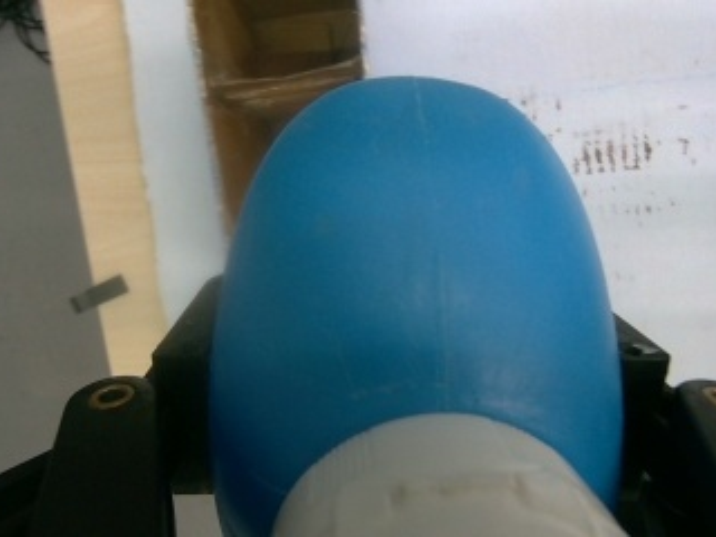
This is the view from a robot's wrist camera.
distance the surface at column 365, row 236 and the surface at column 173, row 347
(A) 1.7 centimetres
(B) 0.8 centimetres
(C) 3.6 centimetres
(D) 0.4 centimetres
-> (C) 3.6 centimetres
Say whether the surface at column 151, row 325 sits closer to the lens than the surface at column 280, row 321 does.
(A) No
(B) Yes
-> (A) No
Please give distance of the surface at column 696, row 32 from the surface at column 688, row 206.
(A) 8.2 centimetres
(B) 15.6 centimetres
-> (B) 15.6 centimetres
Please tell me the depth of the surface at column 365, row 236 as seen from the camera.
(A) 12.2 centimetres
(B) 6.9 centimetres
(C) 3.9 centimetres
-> (B) 6.9 centimetres
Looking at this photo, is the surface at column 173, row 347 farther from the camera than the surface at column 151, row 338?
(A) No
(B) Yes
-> (A) No
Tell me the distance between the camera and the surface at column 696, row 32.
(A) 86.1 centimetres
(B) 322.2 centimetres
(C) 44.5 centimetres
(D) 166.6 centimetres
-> (C) 44.5 centimetres
